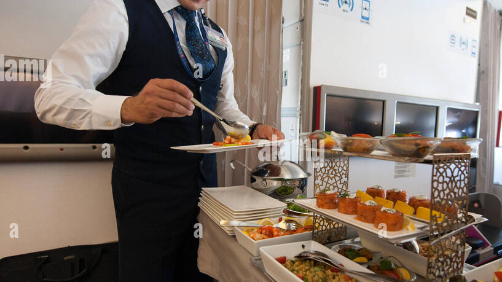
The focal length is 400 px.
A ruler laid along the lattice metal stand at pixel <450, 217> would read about 226 mm.
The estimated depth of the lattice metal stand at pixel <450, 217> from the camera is 718 mm.
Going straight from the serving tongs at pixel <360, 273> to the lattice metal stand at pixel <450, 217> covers 198 mm.
